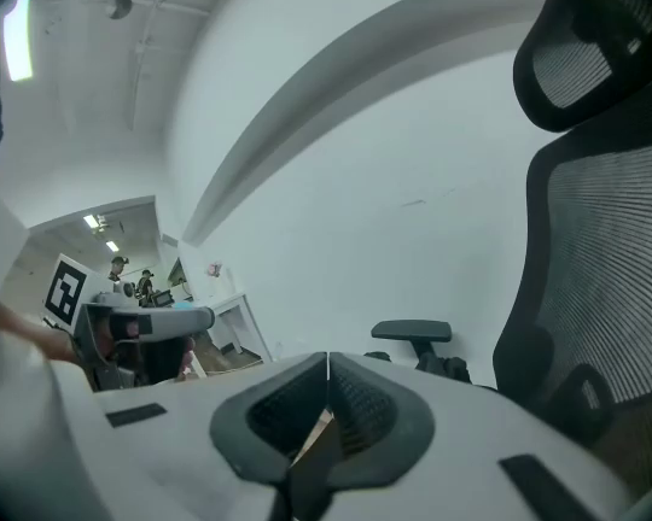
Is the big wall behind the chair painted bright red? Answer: No, it's white.
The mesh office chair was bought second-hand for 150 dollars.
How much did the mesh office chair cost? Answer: The mesh office chair cost 150 dollars.
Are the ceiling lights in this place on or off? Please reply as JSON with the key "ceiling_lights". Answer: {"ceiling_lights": "on"}
Judging from the image, how far is pixel x=377, y=349 from the armrest seen at x=411, y=333? Tell me briefly. Answer: ~28.6 centimetres
Where along the depth axis is pixel x=396, y=240, counting from the camera? Tell me briefly. Answer: Depth: 53.2 centimetres.
Estimate depth: the armrest seen at x=411, y=333. Tell me briefly. Answer: 46.4 centimetres, roughly.
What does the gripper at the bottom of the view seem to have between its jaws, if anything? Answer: Nothing clearly visible
